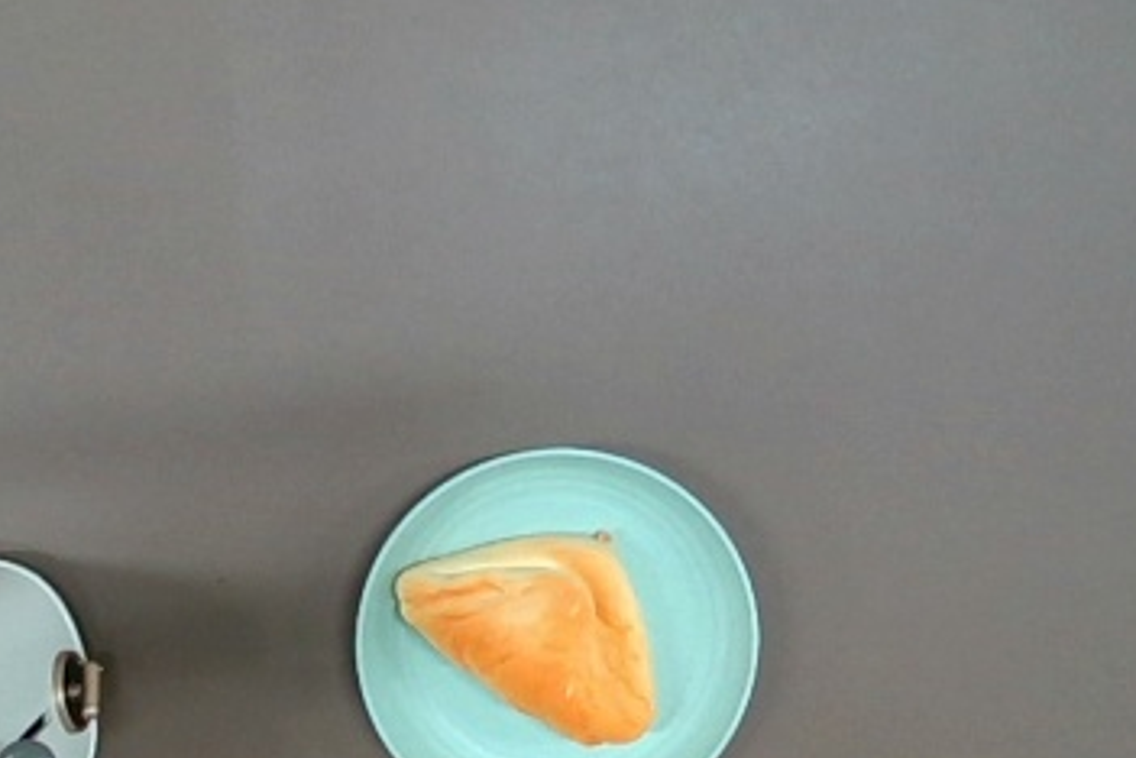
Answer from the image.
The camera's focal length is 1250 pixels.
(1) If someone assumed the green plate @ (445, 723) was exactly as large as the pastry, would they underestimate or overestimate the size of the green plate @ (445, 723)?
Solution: underestimate
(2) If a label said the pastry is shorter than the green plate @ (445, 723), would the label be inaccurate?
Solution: no
